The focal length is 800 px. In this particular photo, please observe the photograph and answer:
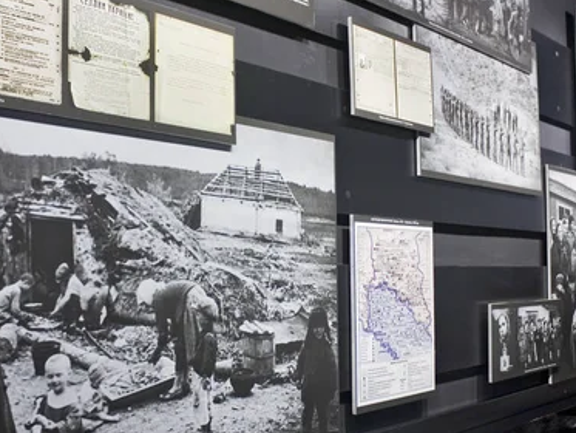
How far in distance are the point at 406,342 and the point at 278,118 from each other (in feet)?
2.77

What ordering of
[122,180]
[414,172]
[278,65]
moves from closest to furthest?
[122,180], [278,65], [414,172]

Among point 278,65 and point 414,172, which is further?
point 414,172

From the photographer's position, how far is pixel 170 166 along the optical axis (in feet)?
5.81

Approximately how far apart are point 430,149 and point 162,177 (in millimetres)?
1211

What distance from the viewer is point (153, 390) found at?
67.1 inches

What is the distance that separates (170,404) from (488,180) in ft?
5.63

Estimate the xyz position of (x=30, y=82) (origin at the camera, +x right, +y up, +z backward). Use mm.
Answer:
(-487, 252, -1503)

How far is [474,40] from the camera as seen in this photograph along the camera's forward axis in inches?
118

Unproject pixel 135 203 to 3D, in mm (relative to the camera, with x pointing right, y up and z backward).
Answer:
(-324, 28, -1688)

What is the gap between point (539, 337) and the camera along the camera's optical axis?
10.8ft

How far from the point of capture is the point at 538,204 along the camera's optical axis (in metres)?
3.43

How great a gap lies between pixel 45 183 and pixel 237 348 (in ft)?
2.08

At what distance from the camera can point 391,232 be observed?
2.44 m

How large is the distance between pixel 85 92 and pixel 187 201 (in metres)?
0.35

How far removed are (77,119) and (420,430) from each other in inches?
62.9

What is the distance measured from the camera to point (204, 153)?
185 centimetres

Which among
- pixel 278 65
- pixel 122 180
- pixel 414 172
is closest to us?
pixel 122 180

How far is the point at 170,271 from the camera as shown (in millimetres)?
1763

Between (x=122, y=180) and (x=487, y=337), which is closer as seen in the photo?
(x=122, y=180)

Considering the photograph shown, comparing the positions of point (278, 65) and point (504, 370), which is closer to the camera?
point (278, 65)

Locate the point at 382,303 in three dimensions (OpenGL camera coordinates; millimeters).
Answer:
(279, -258, -2371)

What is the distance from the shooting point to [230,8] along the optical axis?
2.01m
